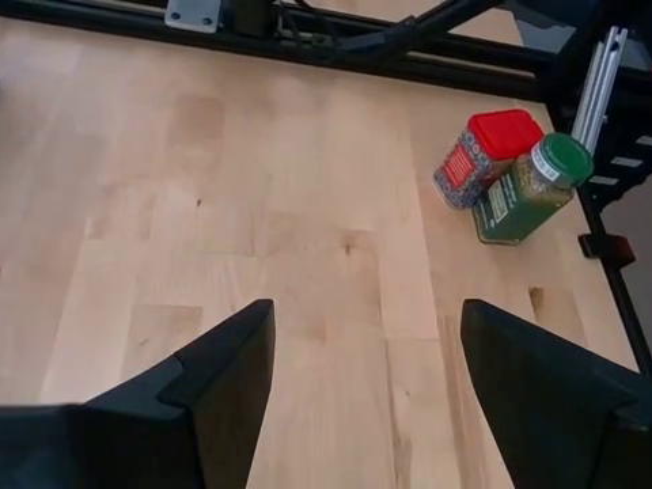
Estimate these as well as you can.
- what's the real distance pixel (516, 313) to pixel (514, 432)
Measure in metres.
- ~0.327m
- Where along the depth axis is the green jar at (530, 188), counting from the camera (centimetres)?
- ~34.6cm
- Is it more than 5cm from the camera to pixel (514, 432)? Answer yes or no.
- Yes
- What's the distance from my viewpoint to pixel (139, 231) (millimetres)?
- ~344mm
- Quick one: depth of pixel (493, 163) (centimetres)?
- ~36.8cm
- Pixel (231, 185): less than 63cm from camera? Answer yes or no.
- Yes
